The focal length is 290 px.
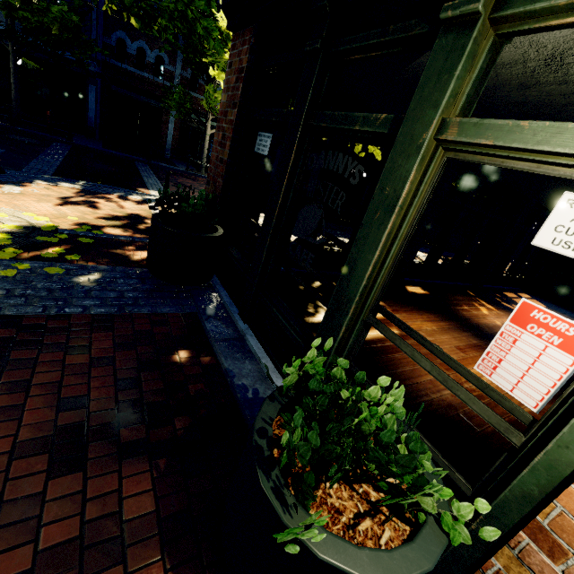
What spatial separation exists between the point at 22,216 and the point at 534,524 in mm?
6864

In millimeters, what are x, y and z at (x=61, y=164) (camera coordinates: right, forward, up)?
(-7374, 9383, 4002)

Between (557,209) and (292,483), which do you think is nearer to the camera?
(292,483)

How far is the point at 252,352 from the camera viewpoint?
11.1 feet

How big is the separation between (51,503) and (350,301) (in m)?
2.24

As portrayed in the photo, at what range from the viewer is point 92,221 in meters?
5.59

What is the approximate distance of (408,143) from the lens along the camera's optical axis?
185 cm

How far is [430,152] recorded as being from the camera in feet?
5.93

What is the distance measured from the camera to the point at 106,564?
1507mm

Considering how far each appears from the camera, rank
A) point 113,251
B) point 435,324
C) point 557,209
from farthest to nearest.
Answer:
point 435,324, point 113,251, point 557,209

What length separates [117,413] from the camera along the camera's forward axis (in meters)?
2.26

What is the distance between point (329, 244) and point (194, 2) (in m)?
4.51

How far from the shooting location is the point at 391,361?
4.07m

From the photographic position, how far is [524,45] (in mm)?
2229

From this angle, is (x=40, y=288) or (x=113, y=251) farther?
(x=113, y=251)

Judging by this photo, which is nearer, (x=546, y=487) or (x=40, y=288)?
(x=546, y=487)

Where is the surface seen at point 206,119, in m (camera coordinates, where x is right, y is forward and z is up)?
(-4.48, 16.03, 9.34)

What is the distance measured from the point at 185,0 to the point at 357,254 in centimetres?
390

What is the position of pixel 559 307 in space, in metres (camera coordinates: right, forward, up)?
(11.69, 12.32, -0.87)

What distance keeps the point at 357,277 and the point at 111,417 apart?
7.11ft

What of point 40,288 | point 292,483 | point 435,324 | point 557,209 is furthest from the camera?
point 435,324

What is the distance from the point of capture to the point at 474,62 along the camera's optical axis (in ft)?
5.34

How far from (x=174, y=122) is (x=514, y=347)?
72.4 feet
